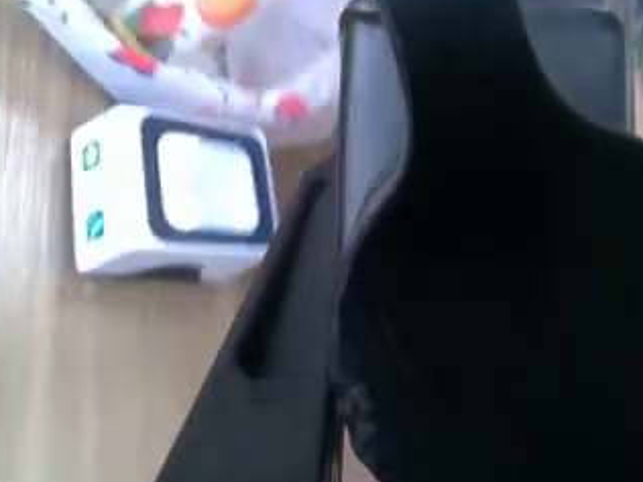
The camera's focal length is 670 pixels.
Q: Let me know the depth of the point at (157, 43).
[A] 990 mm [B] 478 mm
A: B
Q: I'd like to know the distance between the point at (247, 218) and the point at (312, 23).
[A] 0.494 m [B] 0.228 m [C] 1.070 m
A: B
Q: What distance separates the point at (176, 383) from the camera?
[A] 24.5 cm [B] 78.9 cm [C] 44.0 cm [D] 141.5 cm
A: C
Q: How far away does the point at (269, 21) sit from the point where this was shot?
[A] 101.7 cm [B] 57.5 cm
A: B
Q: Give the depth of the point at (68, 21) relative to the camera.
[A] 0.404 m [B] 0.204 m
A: A
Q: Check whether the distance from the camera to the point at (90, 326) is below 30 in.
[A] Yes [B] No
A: A
